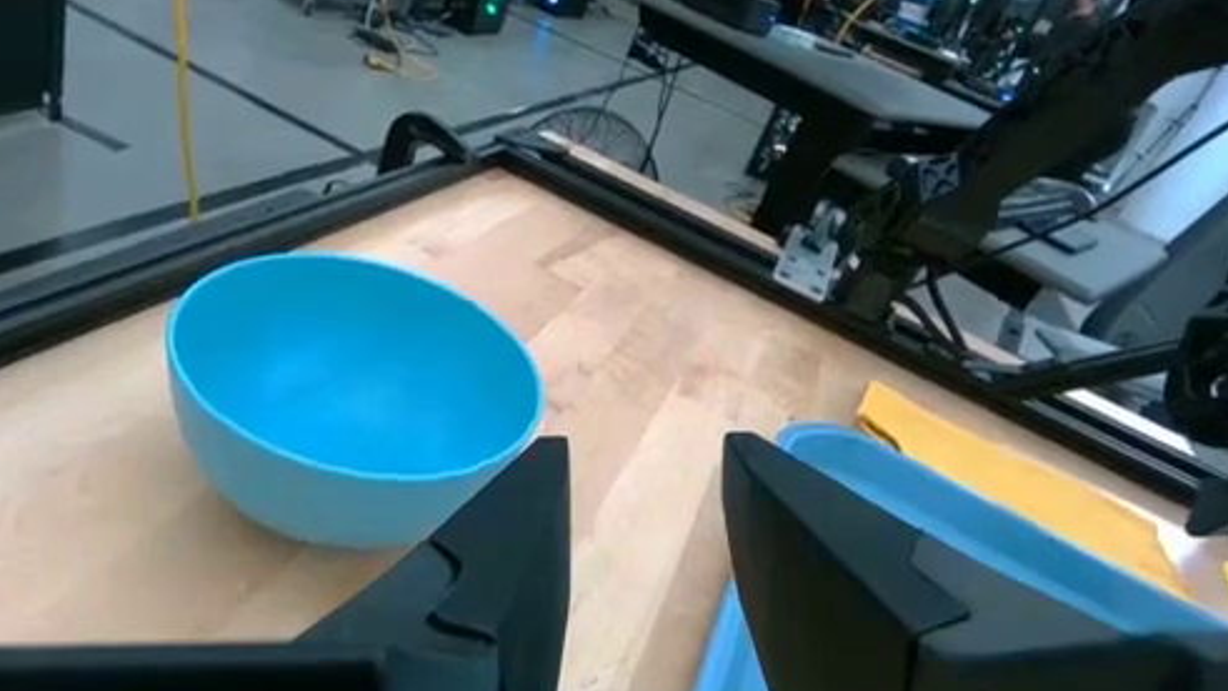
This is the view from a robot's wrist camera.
To pick up the bowl at column 353, row 384, how wide is it across, in centimetres? Round it. Say it as you would aloud.
=> fourteen centimetres
Work out how far the bowl at column 353, row 384 is from the camera's viewpoint. (in centimetres) Round it. Say it as you would aloud.
=> thirty-nine centimetres
